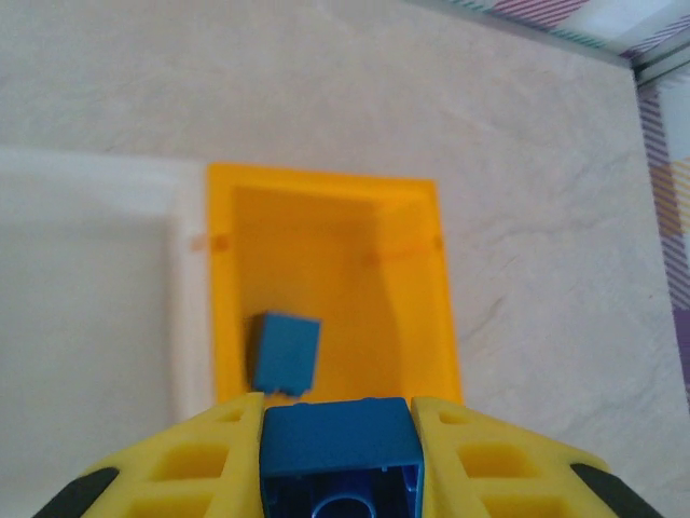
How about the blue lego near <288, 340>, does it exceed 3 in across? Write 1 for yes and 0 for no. 0
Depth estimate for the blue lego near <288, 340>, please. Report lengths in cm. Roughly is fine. 22 cm
